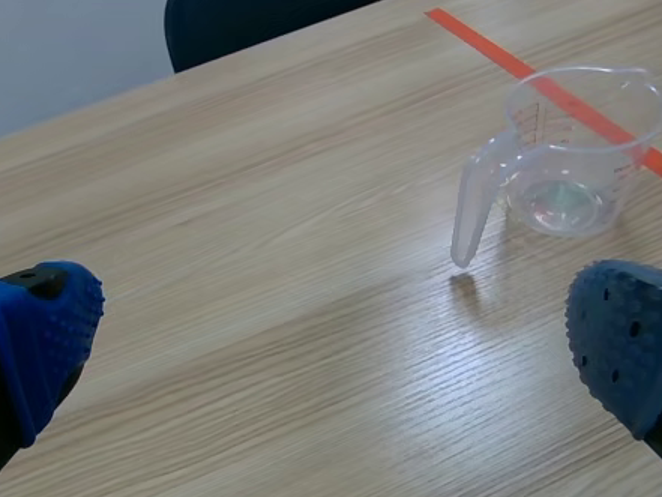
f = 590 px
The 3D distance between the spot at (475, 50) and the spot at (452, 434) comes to 16 inches.
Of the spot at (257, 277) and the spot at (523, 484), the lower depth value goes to the spot at (523, 484).
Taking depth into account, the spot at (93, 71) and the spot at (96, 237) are 22 inches apart.
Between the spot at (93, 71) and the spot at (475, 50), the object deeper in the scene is the spot at (93, 71).
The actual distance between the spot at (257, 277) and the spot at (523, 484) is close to 9 inches.
